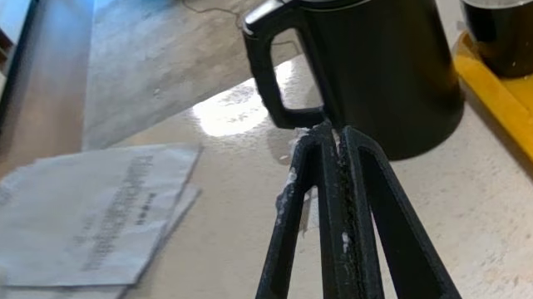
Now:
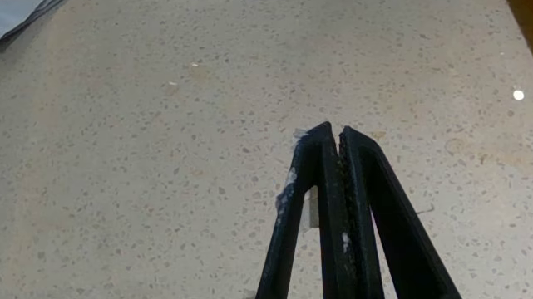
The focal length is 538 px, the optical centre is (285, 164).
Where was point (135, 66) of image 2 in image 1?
[236, 273]
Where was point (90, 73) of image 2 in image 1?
[204, 288]
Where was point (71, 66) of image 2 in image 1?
[189, 286]
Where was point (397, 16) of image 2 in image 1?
[418, 179]
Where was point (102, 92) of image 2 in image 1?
out of view
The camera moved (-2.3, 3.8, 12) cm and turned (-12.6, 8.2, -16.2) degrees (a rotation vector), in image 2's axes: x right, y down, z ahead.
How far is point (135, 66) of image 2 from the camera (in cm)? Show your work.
Same point in image 1: (236, 273)
Lens distortion: small
Corrected for the turn = (236, 273) rotated by (12.6, -8.2, 16.2) degrees = (147, 127)
Shift in y = 127 - 66 = 61 px
Pixels from centre = 127 - 164 = -37 px
Depth = (focal length * move down - pixels from centre * move ahead) / shift = (538 * 3.8 - (-37) * 12) / 61 = (2044.4 - (-444)) / 61 = 2488.4 / 61 = 40.8 cm
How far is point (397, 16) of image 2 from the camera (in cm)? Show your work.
Same point in image 1: (418, 179)
Lens distortion: small
Corrected for the turn = (418, 179) rotated by (12.6, -8.2, 16.2) degrees = (348, 88)
Shift in y = 88 - 16 = 72 px
Pixels from centre = 88 - 164 = -76 px
Depth = (focal length * move down - pixels from centre * move ahead) / shift = (538 * 3.8 - (-76) * 12) / 72 = (2044.4 - (-912)) / 72 = 2956.4 / 72 = 41.1 cm
